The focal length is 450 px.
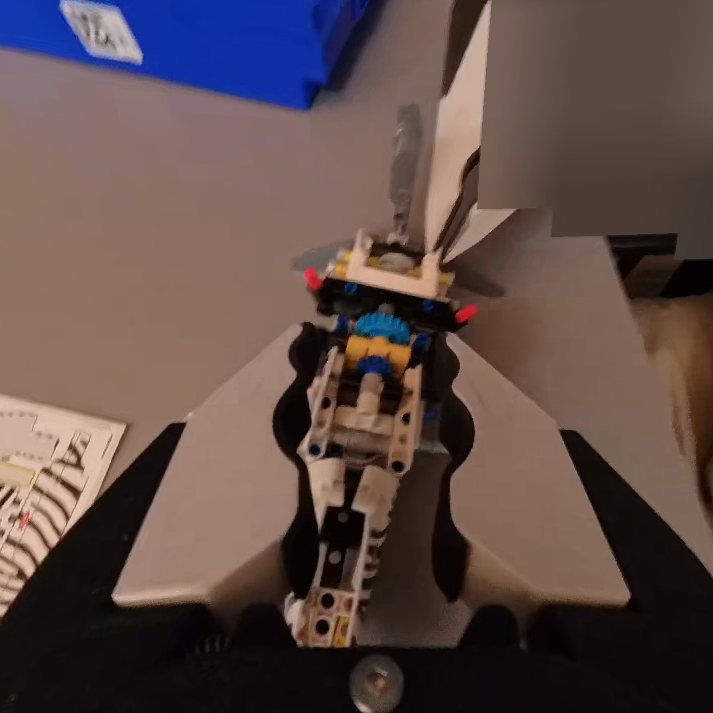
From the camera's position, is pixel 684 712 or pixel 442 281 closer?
pixel 684 712

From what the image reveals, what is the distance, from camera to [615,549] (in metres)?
0.066

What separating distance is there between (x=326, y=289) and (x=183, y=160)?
0.598 ft

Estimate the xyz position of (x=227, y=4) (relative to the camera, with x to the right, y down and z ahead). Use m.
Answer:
(-0.069, -0.190, 0.259)

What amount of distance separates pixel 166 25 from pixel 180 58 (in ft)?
0.071

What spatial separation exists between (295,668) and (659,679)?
0.143 ft

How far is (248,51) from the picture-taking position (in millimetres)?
282

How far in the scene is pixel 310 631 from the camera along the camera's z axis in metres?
0.146

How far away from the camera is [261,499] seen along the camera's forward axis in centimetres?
7.7

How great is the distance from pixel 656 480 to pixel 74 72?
44.4 cm

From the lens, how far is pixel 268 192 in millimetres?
285

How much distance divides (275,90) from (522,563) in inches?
12.70

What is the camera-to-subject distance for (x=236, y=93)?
0.318m

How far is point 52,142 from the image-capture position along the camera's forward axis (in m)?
0.310

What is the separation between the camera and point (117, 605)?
6.2cm

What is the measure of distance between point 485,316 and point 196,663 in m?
0.218

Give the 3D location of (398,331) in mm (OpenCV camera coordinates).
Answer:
(17, -9, 170)

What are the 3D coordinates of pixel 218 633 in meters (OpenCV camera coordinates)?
(-0.019, 0.039, 0.063)

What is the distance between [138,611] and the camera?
6.1 centimetres
